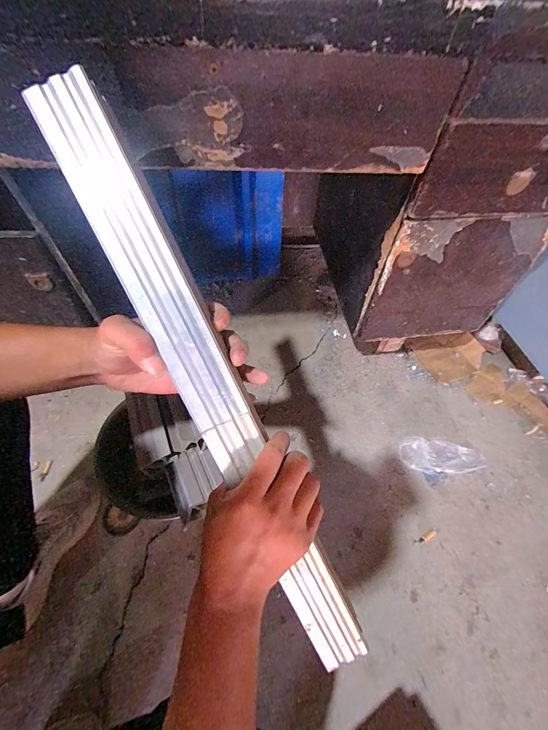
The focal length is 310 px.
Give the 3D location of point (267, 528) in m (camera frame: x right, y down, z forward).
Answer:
(-0.006, 0.135, 0.259)

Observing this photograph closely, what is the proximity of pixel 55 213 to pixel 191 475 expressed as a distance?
500 mm

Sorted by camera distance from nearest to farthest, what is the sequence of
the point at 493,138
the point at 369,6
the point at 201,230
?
the point at 369,6 → the point at 493,138 → the point at 201,230

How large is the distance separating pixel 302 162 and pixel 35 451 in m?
0.904

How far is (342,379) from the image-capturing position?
0.972 meters

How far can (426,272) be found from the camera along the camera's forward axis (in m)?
0.678

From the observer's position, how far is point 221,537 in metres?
0.265

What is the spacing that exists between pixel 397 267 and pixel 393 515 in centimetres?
57.2

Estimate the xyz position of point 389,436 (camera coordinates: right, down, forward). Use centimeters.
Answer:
(31.8, 19.9, 86.9)

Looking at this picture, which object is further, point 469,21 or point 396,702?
point 396,702

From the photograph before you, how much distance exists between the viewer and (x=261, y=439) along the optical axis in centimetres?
29.2

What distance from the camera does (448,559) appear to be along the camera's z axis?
69.9cm

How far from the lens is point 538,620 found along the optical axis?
652mm

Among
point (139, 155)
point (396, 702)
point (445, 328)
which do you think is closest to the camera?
point (139, 155)

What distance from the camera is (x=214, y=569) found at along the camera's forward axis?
261 mm

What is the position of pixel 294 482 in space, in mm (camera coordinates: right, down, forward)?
(17, 102, 273)

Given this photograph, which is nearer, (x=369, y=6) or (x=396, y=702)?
(x=369, y=6)

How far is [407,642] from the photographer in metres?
0.617

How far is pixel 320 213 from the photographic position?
1.135 metres

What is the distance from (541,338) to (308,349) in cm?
67.6

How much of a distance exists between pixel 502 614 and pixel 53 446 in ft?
3.629

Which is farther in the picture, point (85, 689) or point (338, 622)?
point (85, 689)

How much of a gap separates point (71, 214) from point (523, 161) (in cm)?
72.3
